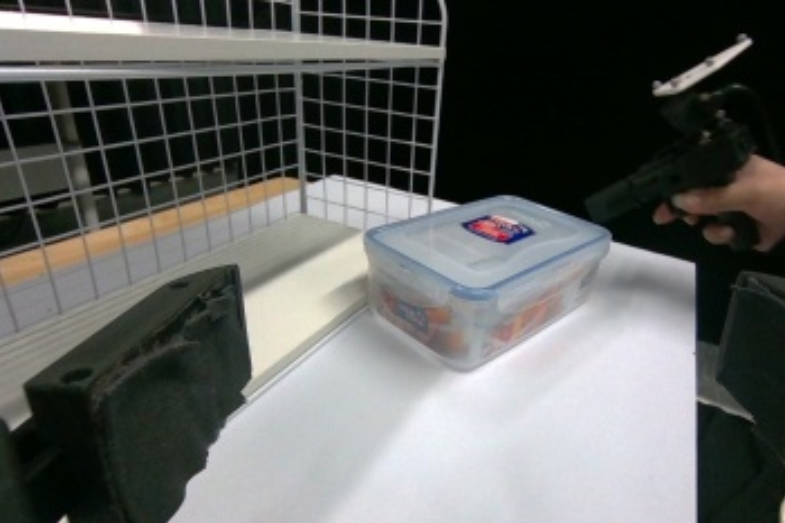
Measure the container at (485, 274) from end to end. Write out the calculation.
Real size ~ 19.8 cm
Edges: (374, 312), (608, 250)
Apparent size = sqrt((608 - 374)**2 + (312 - 250)**2) = 242 px
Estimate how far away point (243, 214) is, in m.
0.534
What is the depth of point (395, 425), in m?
0.287
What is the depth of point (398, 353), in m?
0.353
